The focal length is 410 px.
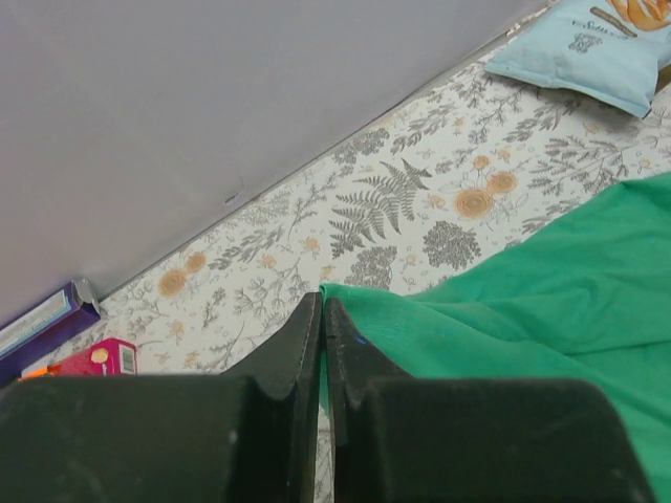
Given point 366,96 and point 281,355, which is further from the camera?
point 366,96

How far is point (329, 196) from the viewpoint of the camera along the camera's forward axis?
0.528 metres

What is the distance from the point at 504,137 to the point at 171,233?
1.462 ft

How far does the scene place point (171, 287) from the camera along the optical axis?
0.534 metres

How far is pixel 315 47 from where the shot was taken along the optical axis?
468 millimetres

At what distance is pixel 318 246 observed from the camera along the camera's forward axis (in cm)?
49.8

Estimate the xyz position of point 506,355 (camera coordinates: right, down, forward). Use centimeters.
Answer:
(15.8, 8.8, 35.9)

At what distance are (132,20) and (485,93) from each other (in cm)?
41.6

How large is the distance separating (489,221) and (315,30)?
28.6 cm

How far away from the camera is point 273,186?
0.577 metres

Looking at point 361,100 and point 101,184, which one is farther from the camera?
point 361,100

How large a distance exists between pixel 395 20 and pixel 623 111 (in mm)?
283

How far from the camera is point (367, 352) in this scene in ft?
0.300

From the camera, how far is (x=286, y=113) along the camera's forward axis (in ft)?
1.683

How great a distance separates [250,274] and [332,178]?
163mm

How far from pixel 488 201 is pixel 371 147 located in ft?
0.557

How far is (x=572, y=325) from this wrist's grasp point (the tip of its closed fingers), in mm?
310

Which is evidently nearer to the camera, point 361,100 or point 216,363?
point 216,363

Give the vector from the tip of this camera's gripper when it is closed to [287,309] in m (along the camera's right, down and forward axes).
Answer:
(-0.044, 0.044, 0.322)

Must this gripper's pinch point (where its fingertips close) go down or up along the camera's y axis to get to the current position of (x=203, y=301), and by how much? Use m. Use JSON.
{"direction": "down", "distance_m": 0.039}

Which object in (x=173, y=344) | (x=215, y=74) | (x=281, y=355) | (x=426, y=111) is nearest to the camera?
(x=281, y=355)

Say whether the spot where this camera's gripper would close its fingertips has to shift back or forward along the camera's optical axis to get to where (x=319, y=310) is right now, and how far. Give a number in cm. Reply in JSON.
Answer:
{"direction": "back", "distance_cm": 2.4}

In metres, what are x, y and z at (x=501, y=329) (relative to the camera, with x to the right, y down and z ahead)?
(0.160, 0.068, 0.375)

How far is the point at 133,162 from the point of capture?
463mm

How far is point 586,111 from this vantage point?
47.7cm

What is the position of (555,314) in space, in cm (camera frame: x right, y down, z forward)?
(20.7, 5.4, 37.0)

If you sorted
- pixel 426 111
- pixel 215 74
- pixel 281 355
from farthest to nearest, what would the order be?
1. pixel 426 111
2. pixel 215 74
3. pixel 281 355
